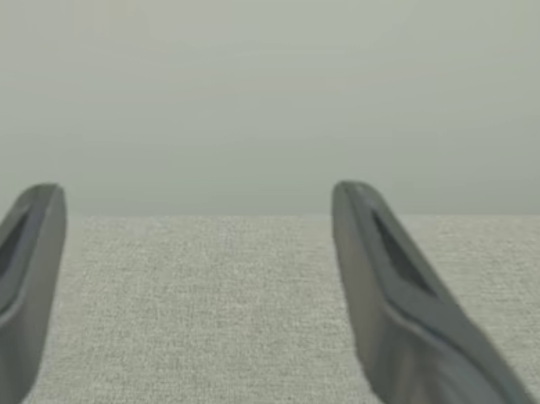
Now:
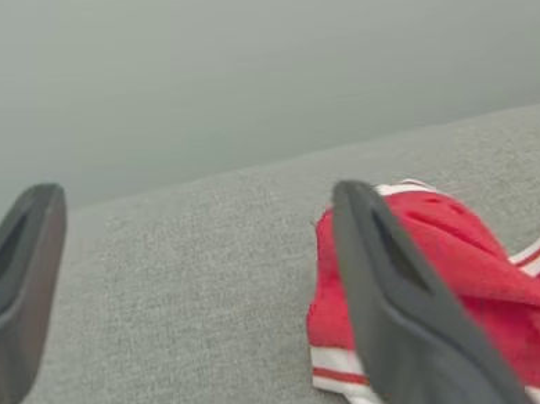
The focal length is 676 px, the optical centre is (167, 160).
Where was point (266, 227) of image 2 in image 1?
[287, 255]
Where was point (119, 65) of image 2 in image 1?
[193, 113]
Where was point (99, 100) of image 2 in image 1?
[168, 139]
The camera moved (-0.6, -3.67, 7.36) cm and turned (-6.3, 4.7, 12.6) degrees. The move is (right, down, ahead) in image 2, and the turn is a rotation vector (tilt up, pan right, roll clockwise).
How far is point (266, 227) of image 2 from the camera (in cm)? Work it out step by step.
Same point in image 1: (287, 255)
Lens distortion: small
Without the rotation = (287, 255) rotated by (6.3, -4.7, -12.6) degrees = (240, 158)
Shift in y = 158 - 227 = -69 px
Pixels from centre = 158 - 160 = -2 px
Depth = (focal length × move down - pixels from centre × move ahead) / shift = (676 × (-3.67) - (-2) × 7.36) / (-69) = (-2480.92 - (-14.72)) / (-69) = -2466.2 / (-69) = 35.7 cm
